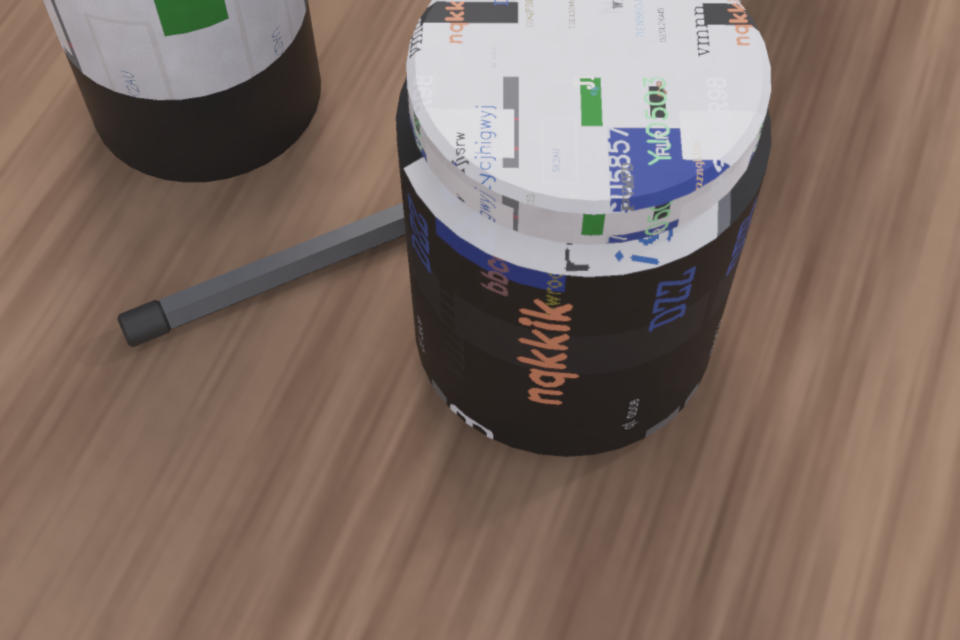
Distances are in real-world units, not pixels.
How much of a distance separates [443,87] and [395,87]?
0.157 metres

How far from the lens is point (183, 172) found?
40.8 cm

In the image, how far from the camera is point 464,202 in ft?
0.916

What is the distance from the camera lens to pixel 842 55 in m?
0.438

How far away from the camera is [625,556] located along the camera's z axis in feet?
1.142

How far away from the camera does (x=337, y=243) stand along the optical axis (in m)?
0.388

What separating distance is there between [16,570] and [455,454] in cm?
12.1

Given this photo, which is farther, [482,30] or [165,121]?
[165,121]

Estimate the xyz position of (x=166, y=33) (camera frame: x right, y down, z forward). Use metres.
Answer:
(-0.085, -0.078, 0.355)

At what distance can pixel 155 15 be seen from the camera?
0.349 meters

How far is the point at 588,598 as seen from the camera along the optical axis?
0.342 m

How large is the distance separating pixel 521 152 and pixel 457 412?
0.363 ft

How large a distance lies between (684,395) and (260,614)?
0.127 m

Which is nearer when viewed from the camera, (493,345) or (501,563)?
(493,345)

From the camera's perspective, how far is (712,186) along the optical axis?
27.1cm

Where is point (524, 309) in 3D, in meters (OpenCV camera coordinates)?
(0.010, -0.002, 0.294)

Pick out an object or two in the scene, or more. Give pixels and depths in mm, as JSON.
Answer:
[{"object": "pencil", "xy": [260, 276], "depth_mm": 383}]

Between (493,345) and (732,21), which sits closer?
(732,21)
